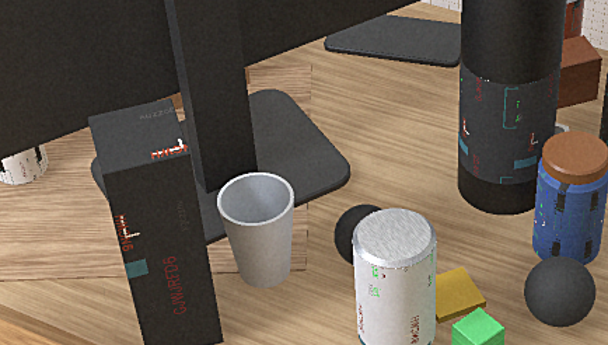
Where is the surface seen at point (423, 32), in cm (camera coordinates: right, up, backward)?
(13.1, 15.3, -134.8)

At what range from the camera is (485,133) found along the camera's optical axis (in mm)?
1084

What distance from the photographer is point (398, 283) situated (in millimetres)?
955

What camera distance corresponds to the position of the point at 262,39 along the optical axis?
3.717 feet

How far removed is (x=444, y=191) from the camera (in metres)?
1.172

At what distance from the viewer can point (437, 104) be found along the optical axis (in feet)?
4.163

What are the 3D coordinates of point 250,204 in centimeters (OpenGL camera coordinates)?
(-4.8, -2.8, -109.0)

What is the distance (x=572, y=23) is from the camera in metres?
1.262

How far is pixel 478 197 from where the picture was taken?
44.88 inches

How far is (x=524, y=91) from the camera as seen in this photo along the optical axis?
104.4 centimetres

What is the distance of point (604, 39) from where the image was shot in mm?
1545
